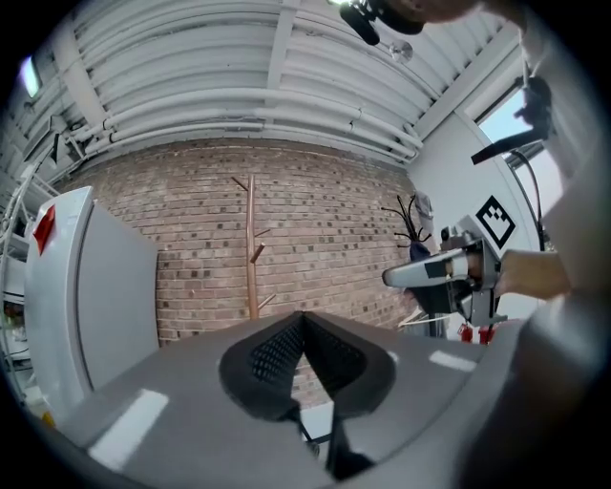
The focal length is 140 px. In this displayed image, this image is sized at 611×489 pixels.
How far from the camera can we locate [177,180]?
0.821 metres

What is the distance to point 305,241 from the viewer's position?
958 mm

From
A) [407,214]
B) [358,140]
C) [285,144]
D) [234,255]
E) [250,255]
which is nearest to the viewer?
[250,255]

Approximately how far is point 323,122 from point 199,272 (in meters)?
1.492

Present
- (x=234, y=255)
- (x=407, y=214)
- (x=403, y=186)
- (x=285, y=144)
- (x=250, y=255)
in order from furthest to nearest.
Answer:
(x=403, y=186) > (x=285, y=144) > (x=407, y=214) > (x=234, y=255) > (x=250, y=255)

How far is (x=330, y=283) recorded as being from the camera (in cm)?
91.8

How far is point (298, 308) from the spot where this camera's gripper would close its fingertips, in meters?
0.786

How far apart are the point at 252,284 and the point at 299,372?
2.206ft

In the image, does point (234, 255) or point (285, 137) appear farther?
point (285, 137)

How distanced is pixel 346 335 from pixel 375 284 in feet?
3.629

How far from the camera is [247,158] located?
1.038 m

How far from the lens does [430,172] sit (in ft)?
4.680

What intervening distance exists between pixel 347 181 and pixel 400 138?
108.1cm

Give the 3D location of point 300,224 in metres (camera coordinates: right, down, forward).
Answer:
(-0.032, -0.131, 0.982)

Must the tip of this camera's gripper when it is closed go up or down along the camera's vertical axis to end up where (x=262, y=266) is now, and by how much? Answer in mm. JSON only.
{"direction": "down", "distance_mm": 85}

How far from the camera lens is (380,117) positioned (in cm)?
130.9

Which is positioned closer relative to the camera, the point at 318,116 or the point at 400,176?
the point at 318,116

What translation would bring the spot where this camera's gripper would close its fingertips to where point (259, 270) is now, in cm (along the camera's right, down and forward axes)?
(-27.9, 10.7, 71.3)

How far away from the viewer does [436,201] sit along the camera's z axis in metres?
1.411

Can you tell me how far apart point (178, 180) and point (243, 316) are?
3.545 feet

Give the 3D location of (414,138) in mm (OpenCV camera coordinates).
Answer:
(1305, -1260, 1224)

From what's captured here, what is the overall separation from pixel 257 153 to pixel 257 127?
24.7 cm

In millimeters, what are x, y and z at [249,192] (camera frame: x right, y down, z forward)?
(-244, -228, 593)

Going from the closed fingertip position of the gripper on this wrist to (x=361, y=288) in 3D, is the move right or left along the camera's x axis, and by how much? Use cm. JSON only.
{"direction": "right", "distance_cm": 39.7}

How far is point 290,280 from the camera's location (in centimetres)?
85.6

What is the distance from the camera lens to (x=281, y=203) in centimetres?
99.1

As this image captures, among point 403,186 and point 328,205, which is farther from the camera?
point 403,186
